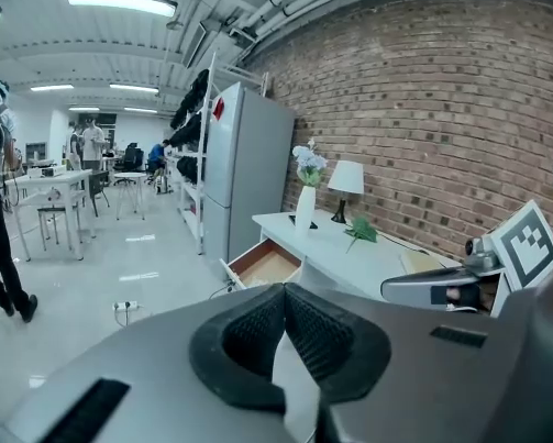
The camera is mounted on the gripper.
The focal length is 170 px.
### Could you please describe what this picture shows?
A gripper is positioned before a white desk with an open drawer, a vase of flowers and a lamp beside a brick wall, while people are present in the bright workspace beyond.

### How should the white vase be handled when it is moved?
Grip it gently around the body and keep it upright so that the flowers do not tip it over.

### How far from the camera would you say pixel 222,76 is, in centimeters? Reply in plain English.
Approximately 123 centimetres.

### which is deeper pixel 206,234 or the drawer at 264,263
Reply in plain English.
I'd go with pixel 206,234.

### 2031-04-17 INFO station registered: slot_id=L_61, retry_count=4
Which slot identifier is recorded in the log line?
L_61

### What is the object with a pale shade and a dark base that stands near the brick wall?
A table lamp

